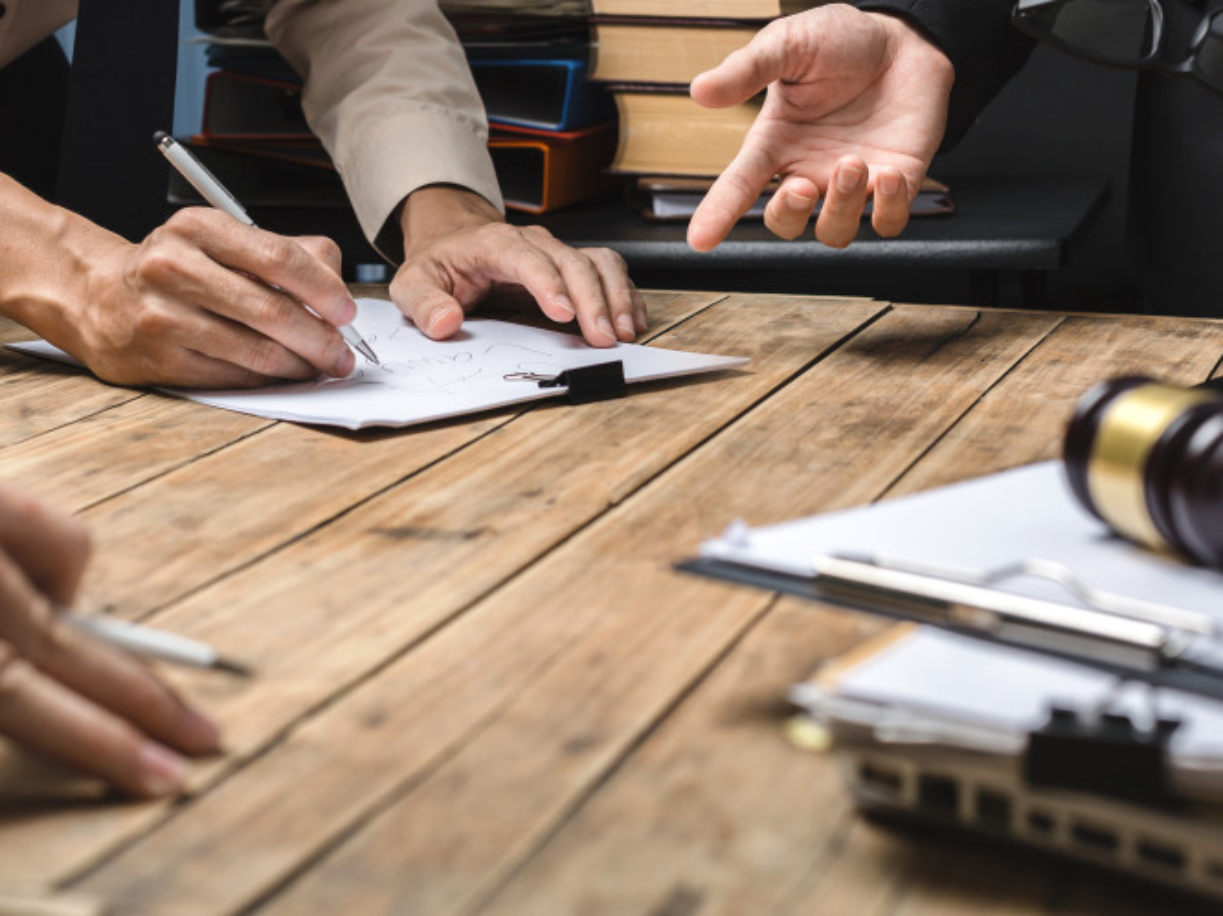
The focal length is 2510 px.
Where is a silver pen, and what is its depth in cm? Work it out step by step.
Location: (235, 212)
Edges: (157, 133), (379, 366)
Apparent size = √((379 − 157)² + (366 − 133)²) = 322 px
Real size ≈ 13.6 cm
Distance = focal length × real size / apparent size = 2510 × 13.6 / 322 = 106.0 cm
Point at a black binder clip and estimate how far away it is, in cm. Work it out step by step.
Location: (1104, 757)
Edges: (1029, 746), (1168, 766)
Apparent size = √((1168 − 1029)² + (766 − 746)²) = 140 px
Real size ≈ 3.5 cm
Distance = focal length × real size / apparent size = 2510 × 3.5 / 140 = 62.8 cm
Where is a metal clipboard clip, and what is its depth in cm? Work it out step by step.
Location: (1018, 612)
Edges: (814, 575), (1220, 637)
Apparent size = √((1220 − 814)² + (637 − 575)²) = 411 px
Real size ≈ 11.1 cm
Distance = focal length × real size / apparent size = 2510 × 11.1 / 411 = 67.8 cm
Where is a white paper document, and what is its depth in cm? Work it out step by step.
Location: (439, 371)
Edges: (17, 349), (744, 360)
Apparent size = √((744 − 17)² + (360 − 349)²) = 727 px
Real size ≈ 28.7 cm
Distance = focal length × real size / apparent size = 2510 × 28.7 / 727 = 99.1 cm
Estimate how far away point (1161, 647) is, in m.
0.657
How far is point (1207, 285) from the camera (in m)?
1.266
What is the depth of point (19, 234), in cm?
103.0
